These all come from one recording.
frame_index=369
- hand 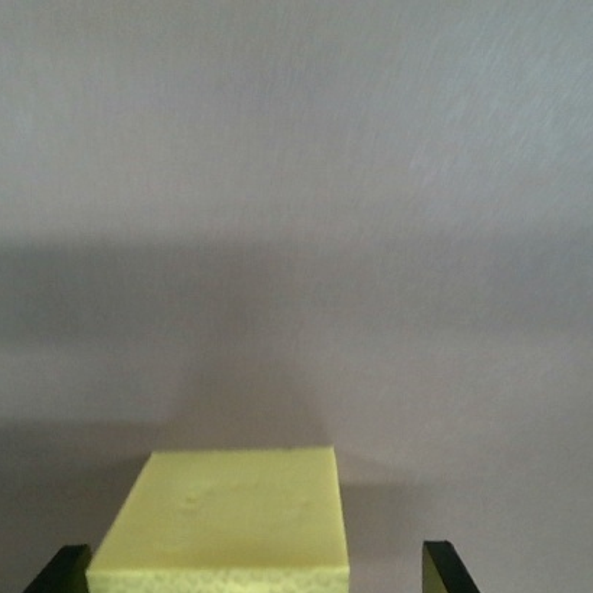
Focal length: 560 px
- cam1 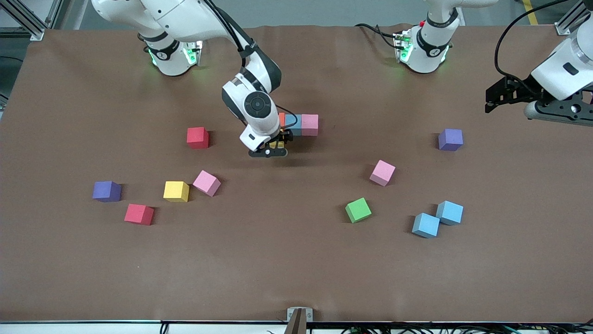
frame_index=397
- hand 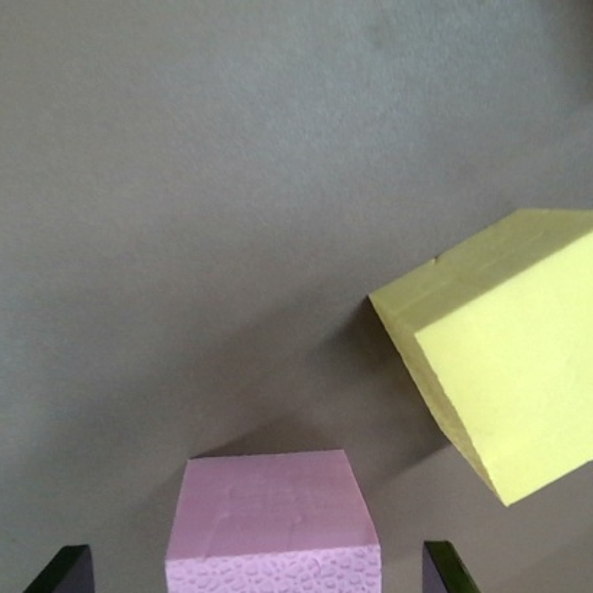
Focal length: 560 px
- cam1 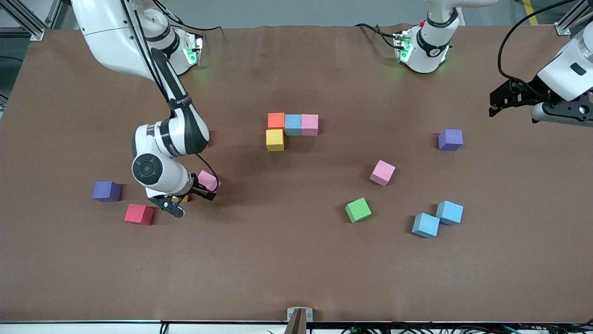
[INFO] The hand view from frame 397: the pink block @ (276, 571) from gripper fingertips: 1.2 centimeters
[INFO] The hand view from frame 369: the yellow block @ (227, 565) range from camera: 12.1 centimeters
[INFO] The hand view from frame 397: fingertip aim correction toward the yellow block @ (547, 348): 7.7 centimeters to the right; 6.2 centimeters up
